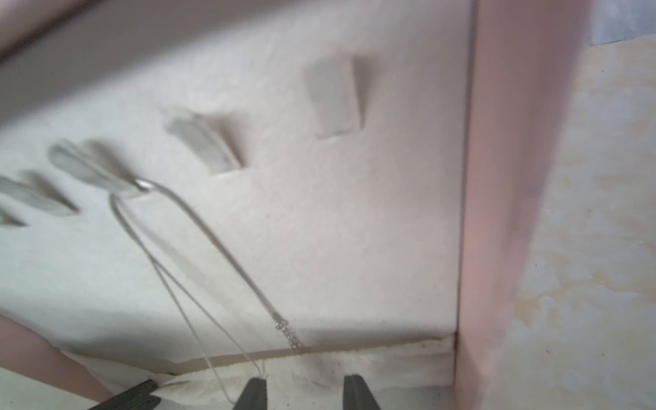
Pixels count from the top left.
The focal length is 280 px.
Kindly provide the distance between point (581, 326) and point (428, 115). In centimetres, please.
22.4
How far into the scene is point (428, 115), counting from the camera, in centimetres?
5.3
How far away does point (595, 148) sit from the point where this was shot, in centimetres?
26.1
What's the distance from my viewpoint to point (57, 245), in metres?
0.081
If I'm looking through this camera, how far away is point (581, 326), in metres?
0.195
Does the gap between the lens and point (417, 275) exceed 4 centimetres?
Yes
